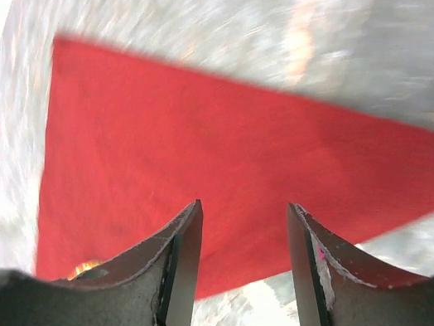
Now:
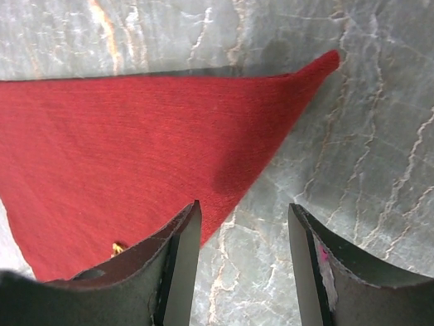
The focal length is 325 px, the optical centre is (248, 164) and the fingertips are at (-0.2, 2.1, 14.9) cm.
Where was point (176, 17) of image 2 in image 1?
[389, 70]
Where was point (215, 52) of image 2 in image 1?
[413, 109]
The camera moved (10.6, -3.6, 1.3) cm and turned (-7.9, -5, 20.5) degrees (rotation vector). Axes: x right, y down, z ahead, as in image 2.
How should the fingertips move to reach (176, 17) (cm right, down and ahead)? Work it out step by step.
Same point in image 1: (389, 70)
Lens distortion: small
Corrected for the turn = (389, 70) rotated by (7.9, 5, -20.5) degrees = (378, -40)
Shift in x = 378 - 176 = 202 px
Pixels from centre = 378 - 248 = 130 px
Depth = (focal length * move right - pixels from centre * move ahead) / shift = (325 * 10.6 - 130 * 1.3) / 202 = (3445 - 169) / 202 = 3276 / 202 = 16.2 cm
Right of the camera = (x - centre x) * depth / focal length = (176 - 248) * 16.2 / 325 = -3.6 cm
Down from the camera = (y - centre y) * depth / focal length = (17 - 164) * 16.2 / 325 = -7.3 cm
Offset = (right, down, depth) - fingertips = (-3.6, -7.3, 16.2) - (-0.2, 2.1, 14.9) = (-3.4, -9.4, 1.3) cm
Between the fingers? no
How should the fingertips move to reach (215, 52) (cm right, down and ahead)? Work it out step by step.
Same point in image 1: (413, 109)
Lens distortion: small
Corrected for the turn = (413, 109) rotated by (7.9, 5, -20.5) degrees = (417, -7)
Shift in x = 417 - 215 = 202 px
Pixels from centre = 417 - 248 = 169 px
Depth = (focal length * move right - pixels from centre * move ahead) / shift = (325 * 10.6 - 169 * 1.3) / 202 = (3445 - 219.7) / 202 = 3225.3 / 202 = 16.0 cm
Right of the camera = (x - centre x) * depth / focal length = (215 - 248) * 16.0 / 325 = -1.6 cm
Down from the camera = (y - centre y) * depth / focal length = (52 - 164) * 16.0 / 325 = -5.5 cm
Offset = (right, down, depth) - fingertips = (-1.6, -5.5, 16.0) - (-0.2, 2.1, 14.9) = (-1.4, -7.6, 1.1) cm
Between the fingers? no
